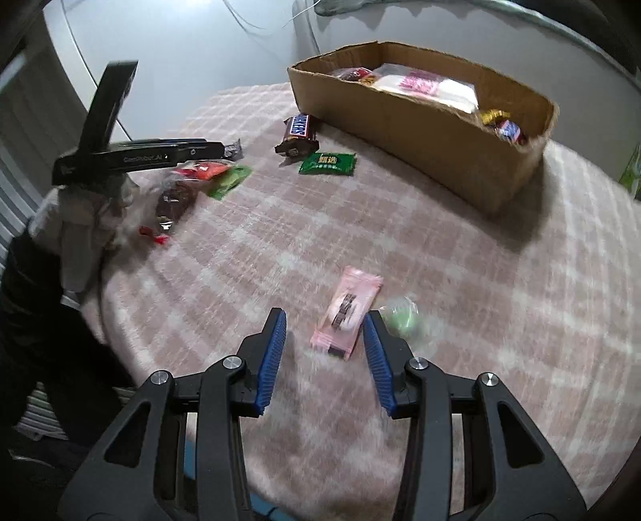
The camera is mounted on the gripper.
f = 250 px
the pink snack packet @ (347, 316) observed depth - 0.133 metres
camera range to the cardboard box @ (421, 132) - 0.148 metres
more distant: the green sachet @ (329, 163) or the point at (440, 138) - the green sachet @ (329, 163)
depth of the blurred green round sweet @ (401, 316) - 0.125 metres
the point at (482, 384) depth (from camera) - 0.059 metres
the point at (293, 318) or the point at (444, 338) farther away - the point at (293, 318)
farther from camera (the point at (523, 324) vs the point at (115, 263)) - the point at (115, 263)
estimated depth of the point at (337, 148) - 0.217 metres
